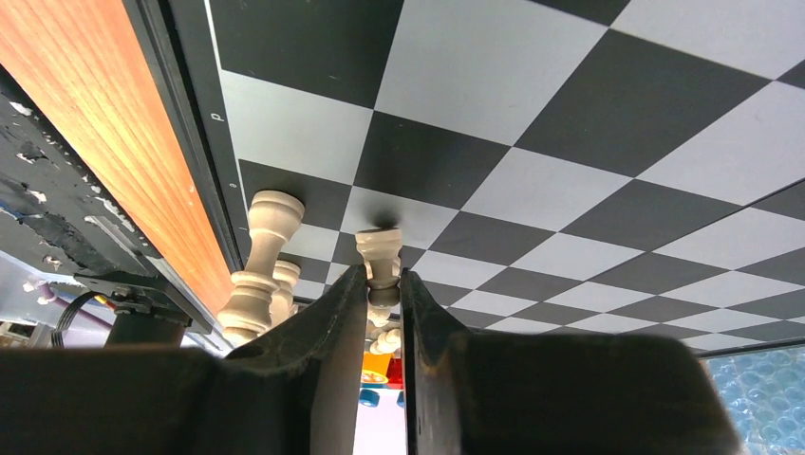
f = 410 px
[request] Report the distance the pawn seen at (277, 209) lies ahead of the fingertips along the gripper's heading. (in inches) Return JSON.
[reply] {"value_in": 0.3}
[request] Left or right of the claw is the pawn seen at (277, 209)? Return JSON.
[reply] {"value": "left"}
